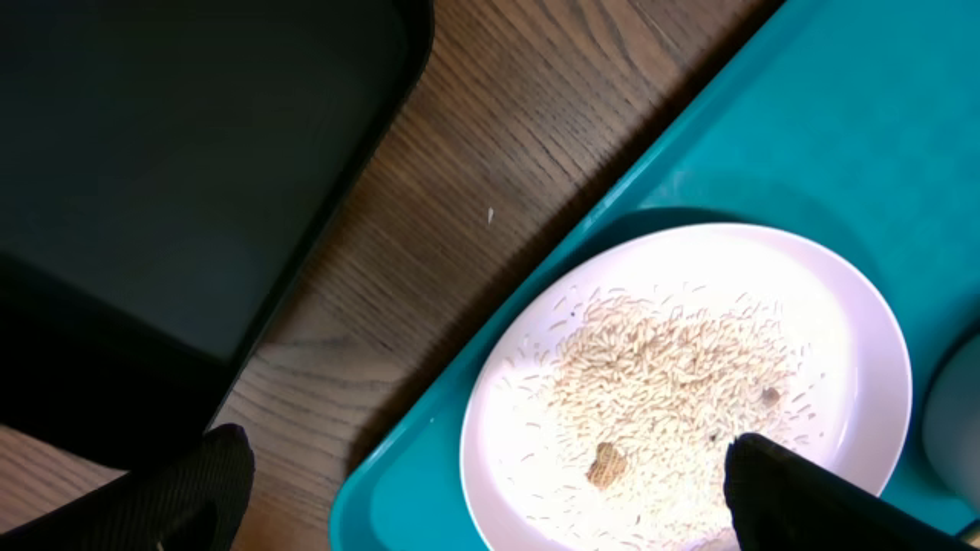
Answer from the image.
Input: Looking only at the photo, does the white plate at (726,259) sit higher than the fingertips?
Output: Yes.
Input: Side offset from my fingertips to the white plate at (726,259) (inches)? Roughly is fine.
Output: Maybe 4in right.
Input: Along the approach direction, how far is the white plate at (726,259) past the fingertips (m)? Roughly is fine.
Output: Approx. 0.11m.
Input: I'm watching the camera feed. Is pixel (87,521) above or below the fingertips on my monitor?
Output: Pixel (87,521) appears below the fingertips in the image.
